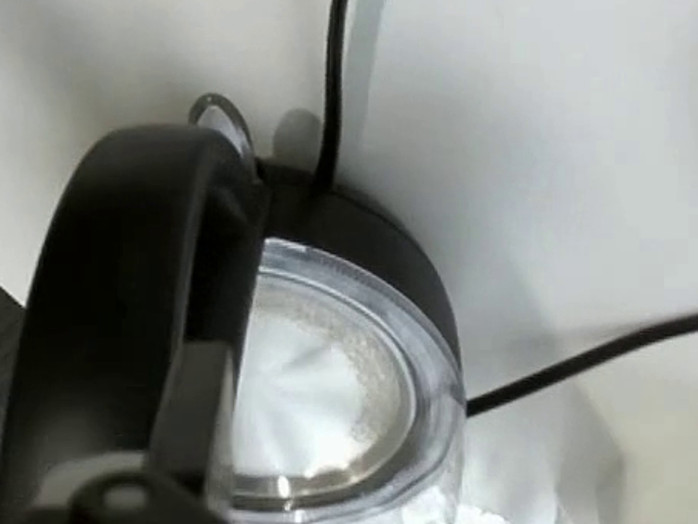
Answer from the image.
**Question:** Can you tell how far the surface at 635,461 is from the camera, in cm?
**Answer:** 48.4

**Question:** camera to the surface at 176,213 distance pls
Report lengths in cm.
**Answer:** 25.3

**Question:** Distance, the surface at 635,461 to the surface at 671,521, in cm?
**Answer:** 3.5

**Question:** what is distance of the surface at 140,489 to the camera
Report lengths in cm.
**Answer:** 11.6

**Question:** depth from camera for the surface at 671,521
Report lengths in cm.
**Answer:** 45.6

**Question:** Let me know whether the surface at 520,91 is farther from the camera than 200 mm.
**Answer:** Yes.

